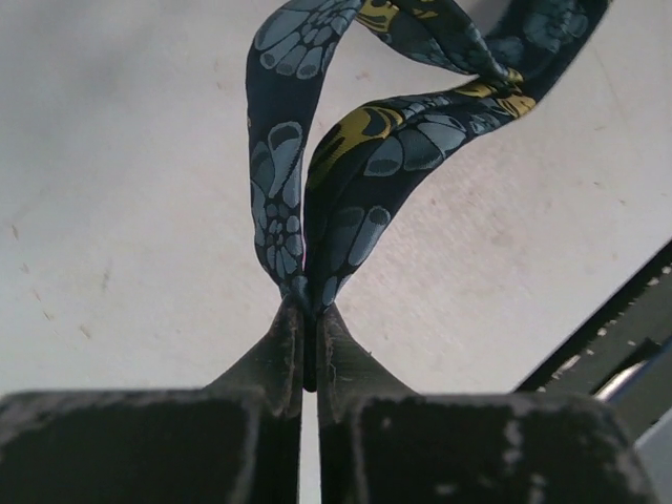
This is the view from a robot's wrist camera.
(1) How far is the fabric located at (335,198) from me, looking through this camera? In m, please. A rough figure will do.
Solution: 0.13 metres
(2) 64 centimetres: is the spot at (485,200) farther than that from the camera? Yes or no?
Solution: no
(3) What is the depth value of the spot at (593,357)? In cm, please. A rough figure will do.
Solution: 35 centimetres
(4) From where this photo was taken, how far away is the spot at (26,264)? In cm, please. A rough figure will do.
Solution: 22 centimetres
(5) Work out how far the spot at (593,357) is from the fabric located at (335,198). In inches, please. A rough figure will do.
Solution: 12 inches
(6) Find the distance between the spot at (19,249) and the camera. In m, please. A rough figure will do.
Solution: 0.22 metres
